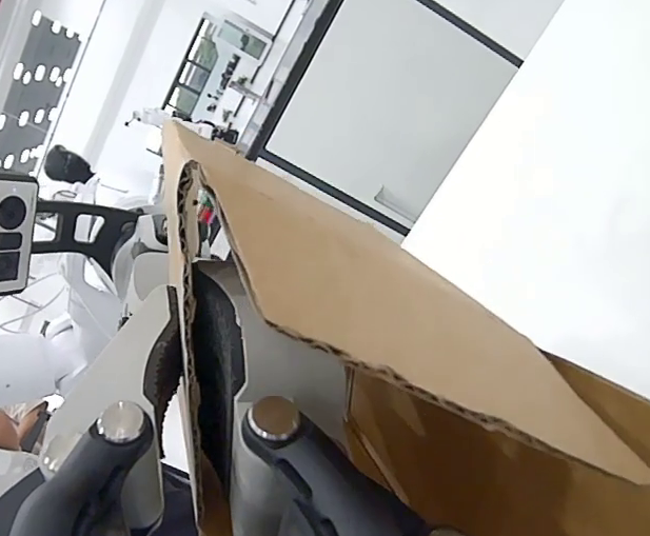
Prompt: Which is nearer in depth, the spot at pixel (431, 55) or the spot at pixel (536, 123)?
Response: the spot at pixel (536, 123)

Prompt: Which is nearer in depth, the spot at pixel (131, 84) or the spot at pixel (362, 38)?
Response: the spot at pixel (362, 38)

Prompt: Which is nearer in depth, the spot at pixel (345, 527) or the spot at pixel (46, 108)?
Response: the spot at pixel (345, 527)

